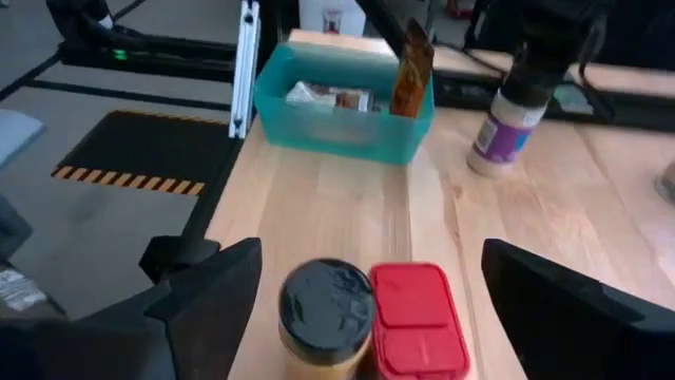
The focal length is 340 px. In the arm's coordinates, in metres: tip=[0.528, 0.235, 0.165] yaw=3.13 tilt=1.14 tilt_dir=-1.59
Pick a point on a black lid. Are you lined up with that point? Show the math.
Black lid: at (327, 302)
Going straight down, the gripper lands at: (363, 322)
Error right in the image ≈ -0.016 m
Error up in the image ≈ 0.009 m
Image right, in the arm's axes = (cos(yaw), sin(yaw)) = (cos(3.13), sin(3.13)) = (-1.000, 0.012)
Image up, in the arm's axes = (-sin(yaw), cos(yaw)) = (-0.012, -1.000)
Move = error right × image right + error up × image up = -0.016 × (-1.000, 0.012) + 0.009 × (-0.012, -1.000) = (0.016, -0.009) m
Goal = tip + move = (0.528, 0.235) + (0.016, -0.009) = (0.544, 0.226) m
Distance to move = √(0.016² + (-0.009)²) = 0.018 m
Lined up (within 0.02 m)? 0.018 < 0.02, so yes
